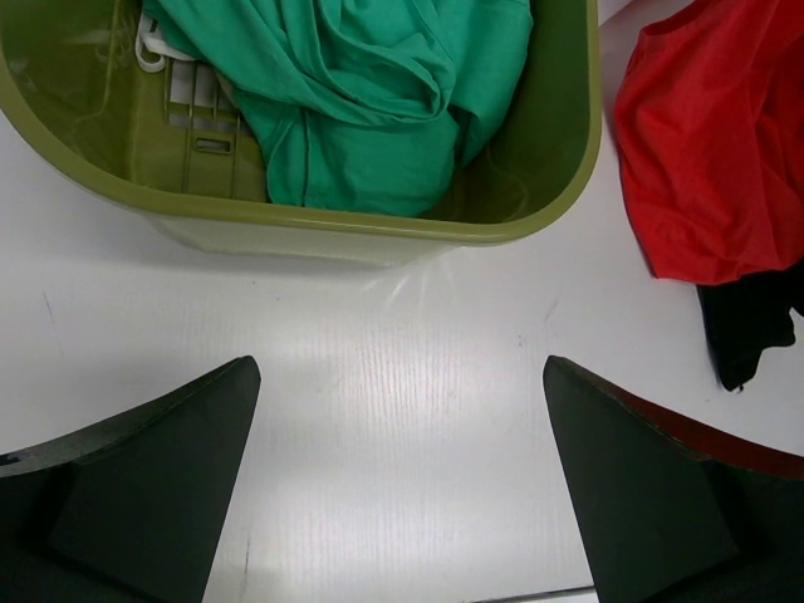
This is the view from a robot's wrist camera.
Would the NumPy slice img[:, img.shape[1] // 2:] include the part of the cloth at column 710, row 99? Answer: yes
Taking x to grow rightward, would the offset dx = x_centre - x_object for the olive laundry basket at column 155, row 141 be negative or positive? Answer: positive
